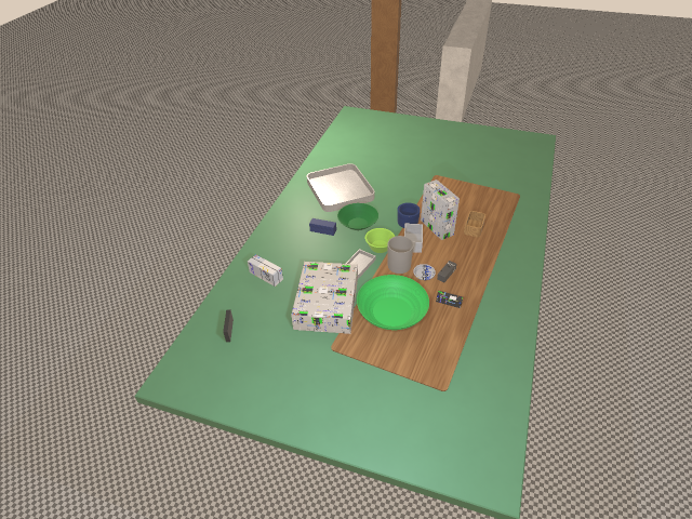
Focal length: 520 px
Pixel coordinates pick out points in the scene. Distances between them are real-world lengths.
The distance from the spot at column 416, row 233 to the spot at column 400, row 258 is 16.1 cm.
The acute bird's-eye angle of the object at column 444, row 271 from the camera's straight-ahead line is 38 deg.
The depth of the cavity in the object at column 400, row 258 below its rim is 6.6 cm.
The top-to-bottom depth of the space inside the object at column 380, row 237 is 2.6 cm.
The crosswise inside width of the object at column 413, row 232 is 4.0 cm.
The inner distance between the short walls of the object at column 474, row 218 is 6.0 cm.
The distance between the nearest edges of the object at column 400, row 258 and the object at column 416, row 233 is 2.3 cm.
